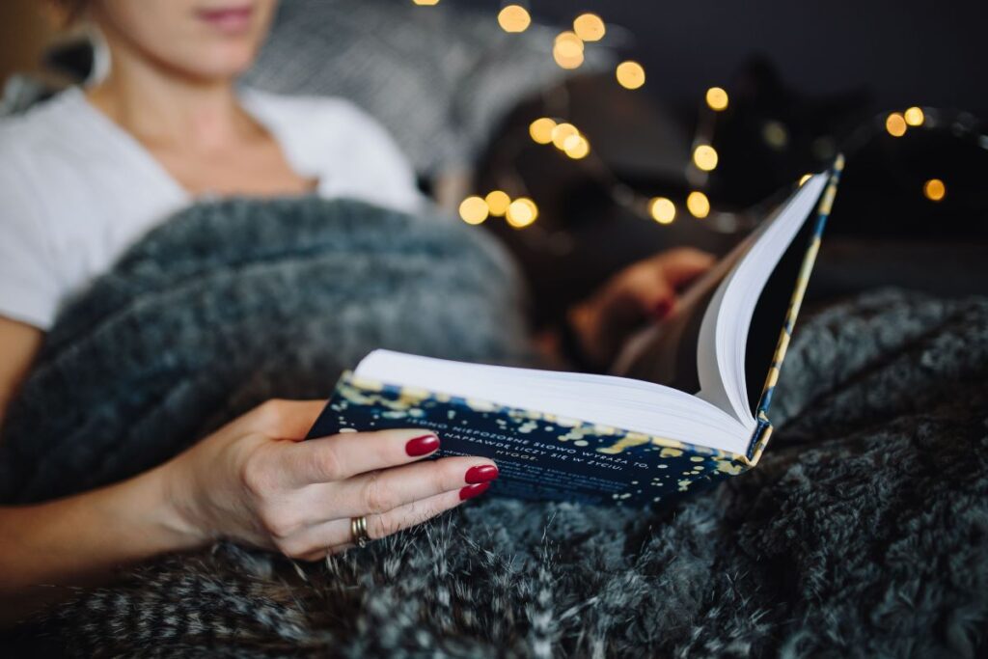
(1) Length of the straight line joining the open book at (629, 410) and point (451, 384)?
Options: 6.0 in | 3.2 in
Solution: 3.2 in
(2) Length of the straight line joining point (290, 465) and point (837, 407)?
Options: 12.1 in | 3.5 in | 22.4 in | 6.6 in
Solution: 12.1 in
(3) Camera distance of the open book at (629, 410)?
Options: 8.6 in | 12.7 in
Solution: 12.7 in
